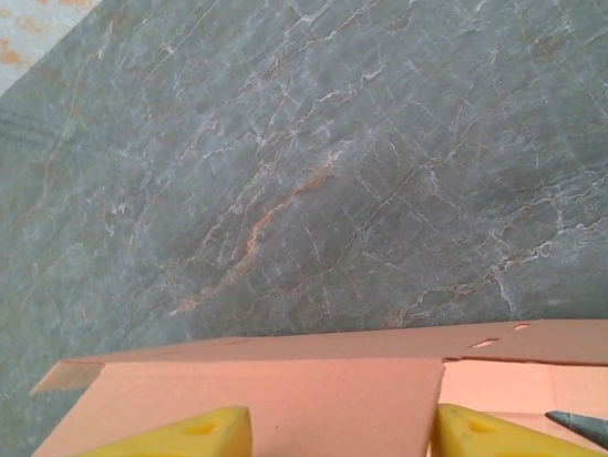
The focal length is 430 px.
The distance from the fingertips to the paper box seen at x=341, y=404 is 0.01 meters.
